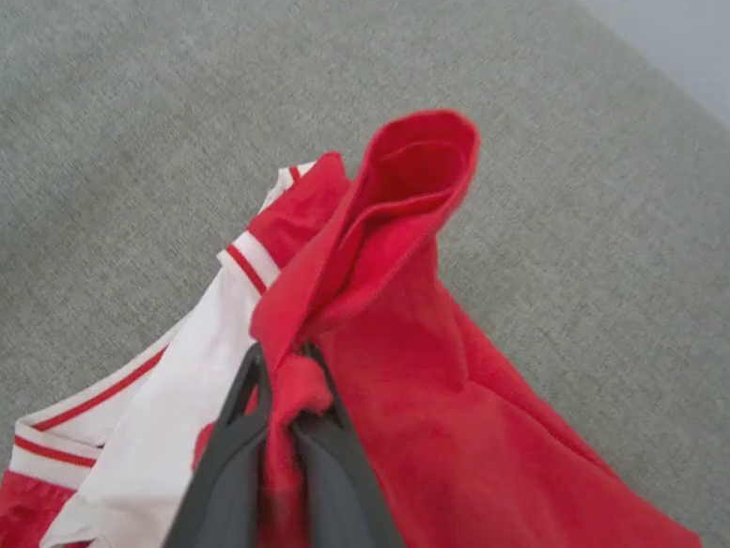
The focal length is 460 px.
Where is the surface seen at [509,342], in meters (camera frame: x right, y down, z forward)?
(0.060, 0.029, 0.208)

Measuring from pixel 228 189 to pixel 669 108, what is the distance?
250 mm

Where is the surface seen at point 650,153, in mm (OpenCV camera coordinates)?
(148, -63, 273)

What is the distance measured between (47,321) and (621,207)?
0.270 meters

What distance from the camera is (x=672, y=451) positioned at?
0.696 feet

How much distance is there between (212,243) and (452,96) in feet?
0.471

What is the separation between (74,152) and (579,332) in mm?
236

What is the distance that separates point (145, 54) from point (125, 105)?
31 mm

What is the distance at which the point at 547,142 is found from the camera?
0.254 m

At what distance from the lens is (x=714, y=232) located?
0.868 ft

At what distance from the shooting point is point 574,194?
24.6cm

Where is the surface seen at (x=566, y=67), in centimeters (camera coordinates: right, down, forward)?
(10.9, -11.3, 28.0)

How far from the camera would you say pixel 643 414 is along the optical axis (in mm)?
214

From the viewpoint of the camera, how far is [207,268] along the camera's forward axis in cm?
18.7

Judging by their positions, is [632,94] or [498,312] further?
[632,94]

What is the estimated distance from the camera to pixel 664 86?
294mm

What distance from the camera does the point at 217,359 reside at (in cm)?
16.7

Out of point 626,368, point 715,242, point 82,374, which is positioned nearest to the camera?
point 82,374

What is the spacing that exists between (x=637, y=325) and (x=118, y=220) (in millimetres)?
234

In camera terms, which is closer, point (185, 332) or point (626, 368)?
point (185, 332)

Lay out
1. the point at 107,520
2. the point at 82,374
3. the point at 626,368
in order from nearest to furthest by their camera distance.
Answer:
the point at 107,520
the point at 82,374
the point at 626,368

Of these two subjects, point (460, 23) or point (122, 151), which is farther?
point (460, 23)

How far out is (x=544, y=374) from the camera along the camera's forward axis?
208 millimetres
